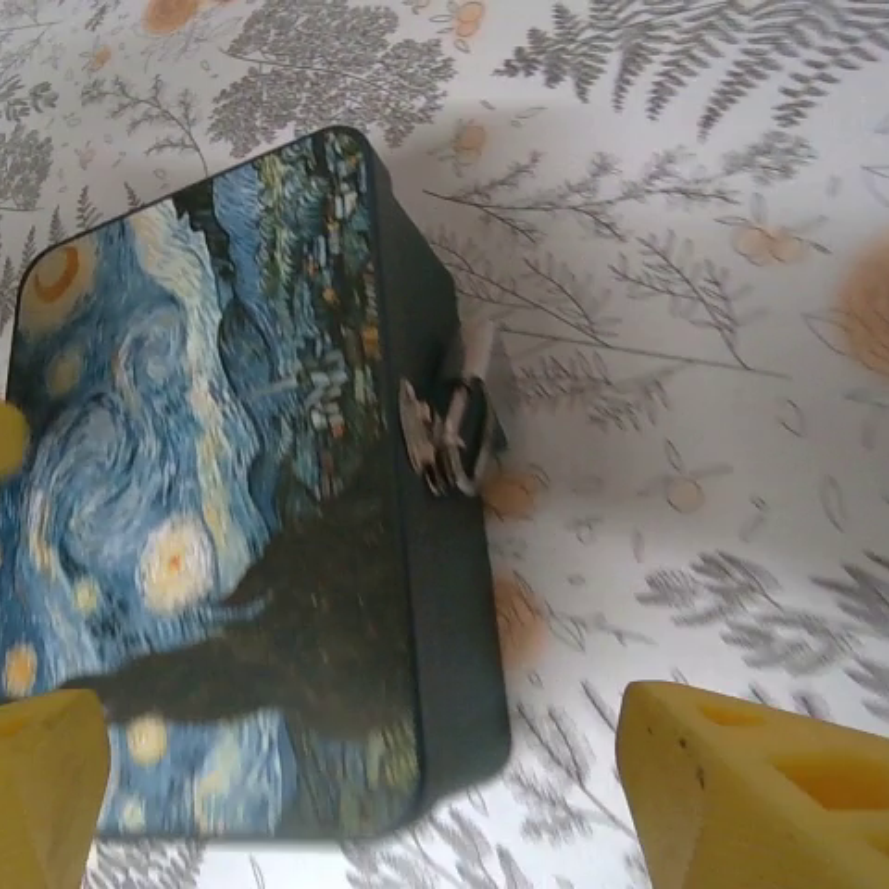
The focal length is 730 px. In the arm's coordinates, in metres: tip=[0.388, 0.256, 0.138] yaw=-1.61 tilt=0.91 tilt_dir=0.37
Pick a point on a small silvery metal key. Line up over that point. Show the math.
Small silvery metal key: pixel (452, 426)
Going straight down, the gripper lands at: (565, 717)
Offset right in the picture ≈ -0.011 m
Offset up in the picture ≈ 0.071 m
Picture right, in the arm's axes = (cos(yaw), sin(yaw)) = (cos(-1.61), sin(-1.61)) = (-0.039, -0.999)
Picture up, in the arm's axes = (-sin(yaw), cos(yaw)) = (0.999, -0.039)
Move = offset right × picture right + offset up × picture up = -0.011 × (-0.039, -0.999) + 0.071 × (0.999, -0.039) = (0.071, 0.008) m
Target = tip + move = (0.388, 0.256) + (0.071, 0.008) = (0.459, 0.264) m
Distance to move = √(0.071² + 0.008²) = 0.071 m
Already lined up (within 0.02 m)? 0.071 ≥ 0.02, so no
